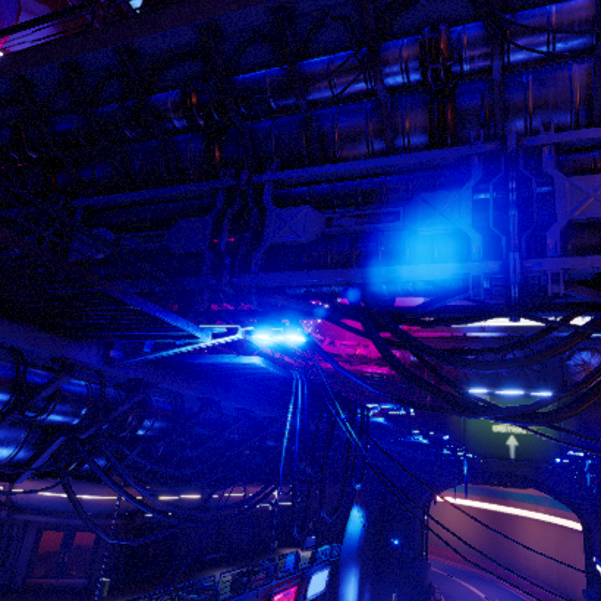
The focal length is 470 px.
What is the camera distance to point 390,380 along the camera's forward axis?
3370 centimetres

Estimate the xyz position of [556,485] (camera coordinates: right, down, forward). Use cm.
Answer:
(1987, 1432, 3475)

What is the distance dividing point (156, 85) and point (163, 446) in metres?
8.29

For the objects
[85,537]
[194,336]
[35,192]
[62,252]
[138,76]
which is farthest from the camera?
[85,537]

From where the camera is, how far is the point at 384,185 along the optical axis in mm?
8665

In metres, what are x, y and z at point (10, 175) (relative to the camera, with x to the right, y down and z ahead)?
(-7.47, -3.27, 12.85)

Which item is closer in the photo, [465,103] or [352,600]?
[465,103]

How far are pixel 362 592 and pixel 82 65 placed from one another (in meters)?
37.0

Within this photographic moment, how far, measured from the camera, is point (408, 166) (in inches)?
324

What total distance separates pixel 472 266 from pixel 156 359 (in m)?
5.28

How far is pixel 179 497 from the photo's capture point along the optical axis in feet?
88.0

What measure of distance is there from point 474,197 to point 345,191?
94.2 inches

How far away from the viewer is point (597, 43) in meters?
6.82

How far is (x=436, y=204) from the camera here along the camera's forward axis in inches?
302

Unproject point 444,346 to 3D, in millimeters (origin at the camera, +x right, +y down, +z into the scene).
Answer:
(13997, 4406, 44062)

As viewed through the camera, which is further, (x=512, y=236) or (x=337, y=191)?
(x=337, y=191)

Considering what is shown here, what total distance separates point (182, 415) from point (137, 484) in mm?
1898

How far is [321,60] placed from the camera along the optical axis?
8.70m

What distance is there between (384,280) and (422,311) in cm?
111

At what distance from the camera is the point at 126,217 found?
444 inches

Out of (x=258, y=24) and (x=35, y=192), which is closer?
(x=258, y=24)

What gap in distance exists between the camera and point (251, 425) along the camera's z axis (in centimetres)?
1232

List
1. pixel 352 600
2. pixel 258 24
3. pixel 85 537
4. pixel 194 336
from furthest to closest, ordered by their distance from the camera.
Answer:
pixel 352 600, pixel 85 537, pixel 258 24, pixel 194 336
